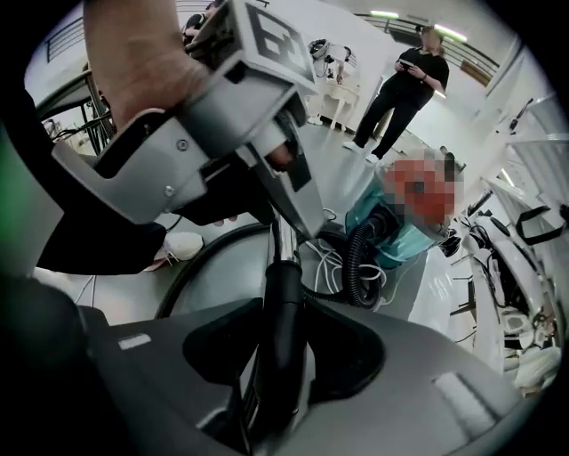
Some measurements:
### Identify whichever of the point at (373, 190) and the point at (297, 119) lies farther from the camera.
The point at (373, 190) is further away.

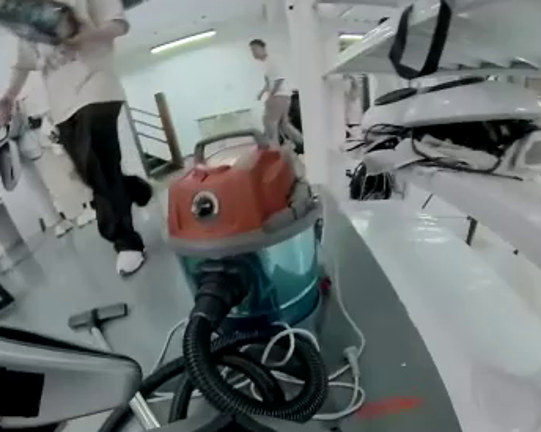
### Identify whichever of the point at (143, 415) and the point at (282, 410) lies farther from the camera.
The point at (143, 415) is further away.

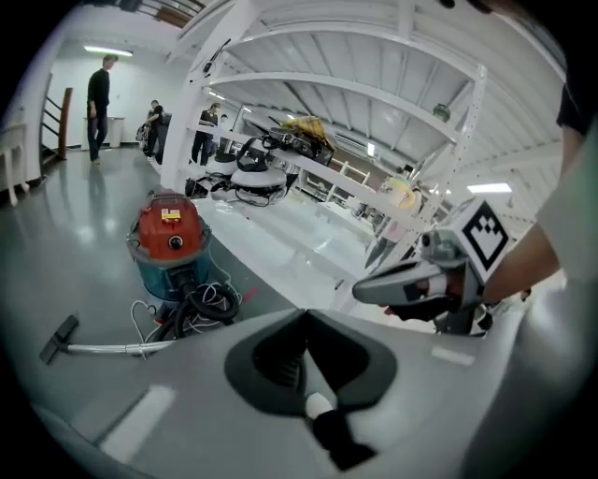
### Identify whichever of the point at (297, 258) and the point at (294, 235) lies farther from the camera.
The point at (297, 258) is further away.

